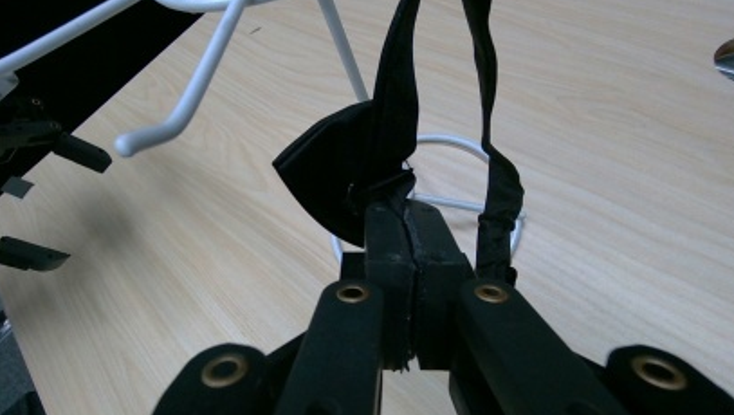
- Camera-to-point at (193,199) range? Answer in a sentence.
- I'd estimate 36.0 cm.
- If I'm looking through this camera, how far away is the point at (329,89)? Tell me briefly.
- Maybe 37.8 cm.
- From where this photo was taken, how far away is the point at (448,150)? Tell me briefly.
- 30.6 cm.
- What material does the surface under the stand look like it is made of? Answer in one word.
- Wood
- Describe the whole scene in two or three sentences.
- A black gripper with brass-coloured rings at its joints reaches in from the bottom of the view, with a black fabric item and long strips of fabric at its tips. Behind it is a white rod stand on a light wood-grain surface. Part of another black mechanical device shows at the left edge.
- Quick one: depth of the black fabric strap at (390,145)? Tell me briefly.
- Roughly 11.5 cm.
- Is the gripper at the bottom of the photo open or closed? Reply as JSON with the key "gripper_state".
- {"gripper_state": "closed"}
